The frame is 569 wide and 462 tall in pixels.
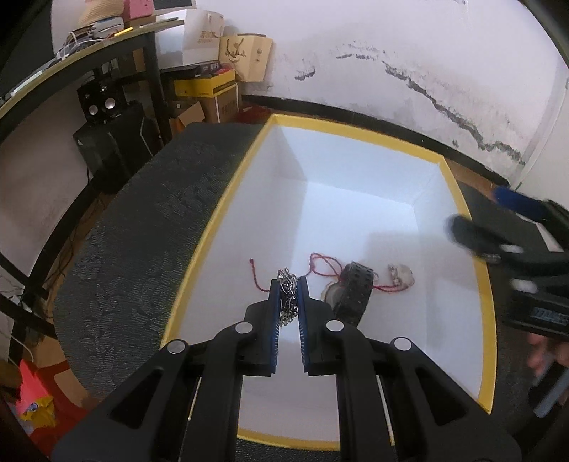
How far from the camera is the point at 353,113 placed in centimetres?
133.5

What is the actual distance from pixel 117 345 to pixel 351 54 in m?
1.625

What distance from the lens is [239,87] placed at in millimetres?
1214

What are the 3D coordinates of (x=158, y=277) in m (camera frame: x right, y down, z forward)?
(-0.152, 0.057, 0.226)

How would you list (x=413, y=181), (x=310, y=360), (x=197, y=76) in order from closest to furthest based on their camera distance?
(x=310, y=360) → (x=413, y=181) → (x=197, y=76)

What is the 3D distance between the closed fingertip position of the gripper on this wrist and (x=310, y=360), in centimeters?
6.5

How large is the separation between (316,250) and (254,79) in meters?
1.390

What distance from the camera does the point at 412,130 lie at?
1.275 meters

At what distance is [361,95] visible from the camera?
1.219 metres

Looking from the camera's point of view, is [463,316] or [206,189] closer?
[463,316]

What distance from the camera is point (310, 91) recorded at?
129.8 centimetres

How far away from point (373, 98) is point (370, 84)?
0.365ft

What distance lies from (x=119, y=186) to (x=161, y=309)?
957 millimetres

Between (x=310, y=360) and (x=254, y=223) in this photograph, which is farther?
(x=254, y=223)

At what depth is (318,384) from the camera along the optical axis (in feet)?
0.562

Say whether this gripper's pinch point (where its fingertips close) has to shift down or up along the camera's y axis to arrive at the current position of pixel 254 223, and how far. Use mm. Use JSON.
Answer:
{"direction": "up", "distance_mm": 44}

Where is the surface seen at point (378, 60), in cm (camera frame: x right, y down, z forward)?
(59.7, -108.0, 97.9)

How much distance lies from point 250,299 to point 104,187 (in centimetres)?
115.9

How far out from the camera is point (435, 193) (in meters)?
0.243

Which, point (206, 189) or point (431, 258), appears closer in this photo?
point (431, 258)

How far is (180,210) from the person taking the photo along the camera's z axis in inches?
11.31

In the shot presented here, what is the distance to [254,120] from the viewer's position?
127.0cm

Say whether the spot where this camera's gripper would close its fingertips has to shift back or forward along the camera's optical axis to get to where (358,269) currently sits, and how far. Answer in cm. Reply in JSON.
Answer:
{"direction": "forward", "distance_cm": 5.6}

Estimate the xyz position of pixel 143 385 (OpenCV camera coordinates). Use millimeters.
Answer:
(-46, 51, 46)

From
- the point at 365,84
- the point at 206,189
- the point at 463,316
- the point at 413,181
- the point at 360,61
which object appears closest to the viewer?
the point at 463,316

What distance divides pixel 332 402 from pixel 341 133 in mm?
303

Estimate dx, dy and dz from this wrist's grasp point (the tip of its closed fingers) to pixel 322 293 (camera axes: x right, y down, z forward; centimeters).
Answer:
(4.1, 3.5, 10.0)
